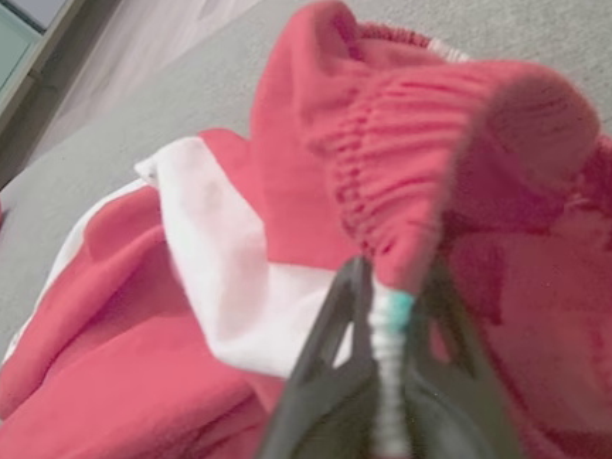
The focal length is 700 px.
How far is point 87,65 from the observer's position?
2526 mm

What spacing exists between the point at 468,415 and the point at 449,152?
33 millimetres

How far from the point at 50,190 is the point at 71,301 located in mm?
276

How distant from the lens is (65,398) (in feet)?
0.653

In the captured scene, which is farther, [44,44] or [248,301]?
[44,44]

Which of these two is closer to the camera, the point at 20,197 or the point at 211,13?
the point at 20,197

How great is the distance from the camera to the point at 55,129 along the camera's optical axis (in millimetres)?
2308

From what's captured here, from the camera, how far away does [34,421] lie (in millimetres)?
198

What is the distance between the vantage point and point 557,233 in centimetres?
12.5

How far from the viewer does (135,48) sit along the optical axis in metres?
2.189

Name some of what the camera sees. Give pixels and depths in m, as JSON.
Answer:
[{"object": "garment", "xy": [156, 393], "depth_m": 0.177}]

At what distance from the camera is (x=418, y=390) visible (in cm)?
7.7

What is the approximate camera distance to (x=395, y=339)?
0.083 metres

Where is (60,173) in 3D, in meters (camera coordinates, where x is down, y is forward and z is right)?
(-0.039, 0.506, -0.169)

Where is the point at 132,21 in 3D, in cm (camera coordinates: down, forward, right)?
(-69.8, 241.4, -57.7)

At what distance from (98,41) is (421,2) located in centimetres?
255.5

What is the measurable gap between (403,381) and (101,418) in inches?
4.73

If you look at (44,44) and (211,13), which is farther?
(44,44)
